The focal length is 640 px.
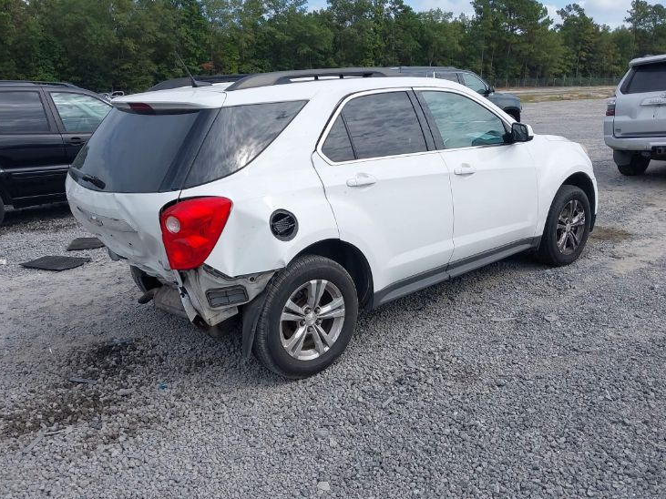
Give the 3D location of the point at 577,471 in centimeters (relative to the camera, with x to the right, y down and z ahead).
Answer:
(115, 104, 301)

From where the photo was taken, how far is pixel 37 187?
825 cm

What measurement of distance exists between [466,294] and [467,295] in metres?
0.02

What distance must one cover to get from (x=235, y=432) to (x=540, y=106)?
33.8 meters

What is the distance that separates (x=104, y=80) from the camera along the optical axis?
73.4 meters

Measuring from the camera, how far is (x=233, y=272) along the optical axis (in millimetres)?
3527

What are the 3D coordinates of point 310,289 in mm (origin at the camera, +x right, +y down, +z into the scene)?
(-140, 242, 3907)

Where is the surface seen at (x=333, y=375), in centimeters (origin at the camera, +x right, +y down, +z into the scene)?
(0, 81, 409)

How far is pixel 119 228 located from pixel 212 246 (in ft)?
2.44

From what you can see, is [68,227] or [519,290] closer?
[519,290]

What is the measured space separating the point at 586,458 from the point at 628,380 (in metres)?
0.92

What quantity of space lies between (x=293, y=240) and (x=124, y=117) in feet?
4.80

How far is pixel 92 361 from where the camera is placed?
4.35 meters

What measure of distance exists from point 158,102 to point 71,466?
211 centimetres

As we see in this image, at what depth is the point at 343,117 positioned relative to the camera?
420 centimetres

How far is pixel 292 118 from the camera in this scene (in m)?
3.97

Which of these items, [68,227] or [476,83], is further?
[476,83]

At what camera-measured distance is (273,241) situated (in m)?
3.62

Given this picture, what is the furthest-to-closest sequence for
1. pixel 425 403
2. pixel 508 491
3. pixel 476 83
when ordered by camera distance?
1. pixel 476 83
2. pixel 425 403
3. pixel 508 491

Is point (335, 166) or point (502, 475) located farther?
point (335, 166)

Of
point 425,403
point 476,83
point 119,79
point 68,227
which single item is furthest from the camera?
point 119,79

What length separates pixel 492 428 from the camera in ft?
11.1

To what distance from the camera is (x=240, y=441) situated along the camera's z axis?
3393 mm
